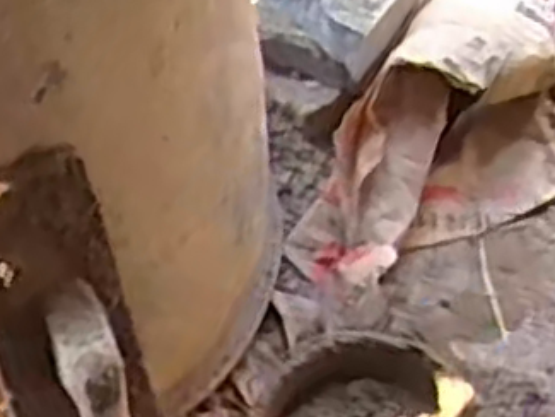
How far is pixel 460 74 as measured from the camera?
1.277 metres

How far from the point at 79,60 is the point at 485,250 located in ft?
2.301

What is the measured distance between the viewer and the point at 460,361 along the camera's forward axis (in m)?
1.253

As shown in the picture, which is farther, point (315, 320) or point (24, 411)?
point (315, 320)

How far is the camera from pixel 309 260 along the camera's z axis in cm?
130.4

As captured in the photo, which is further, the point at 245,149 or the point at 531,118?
the point at 531,118

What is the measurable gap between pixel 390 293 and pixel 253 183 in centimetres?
27.5

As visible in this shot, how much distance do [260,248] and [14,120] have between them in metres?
0.532

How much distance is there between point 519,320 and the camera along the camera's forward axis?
1.272 metres

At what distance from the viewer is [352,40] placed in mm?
1283

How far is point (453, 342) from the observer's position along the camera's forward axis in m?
1.256

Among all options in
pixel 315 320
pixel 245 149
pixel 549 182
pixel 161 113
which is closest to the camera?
pixel 161 113

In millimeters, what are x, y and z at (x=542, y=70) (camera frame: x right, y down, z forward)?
(328, -170, 1336)

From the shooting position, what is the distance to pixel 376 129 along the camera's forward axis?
1261mm

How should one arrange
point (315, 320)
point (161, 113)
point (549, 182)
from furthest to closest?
1. point (549, 182)
2. point (315, 320)
3. point (161, 113)

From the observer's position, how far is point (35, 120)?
30.91 inches

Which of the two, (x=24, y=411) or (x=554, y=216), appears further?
(x=554, y=216)

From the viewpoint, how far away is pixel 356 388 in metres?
1.104

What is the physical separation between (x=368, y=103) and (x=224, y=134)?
35.0 centimetres

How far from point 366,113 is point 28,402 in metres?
0.543

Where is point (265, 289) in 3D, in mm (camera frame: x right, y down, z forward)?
(-14, 94, 1264)

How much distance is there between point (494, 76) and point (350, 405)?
456mm

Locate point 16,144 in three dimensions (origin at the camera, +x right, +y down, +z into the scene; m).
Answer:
(-0.187, -0.046, 0.792)
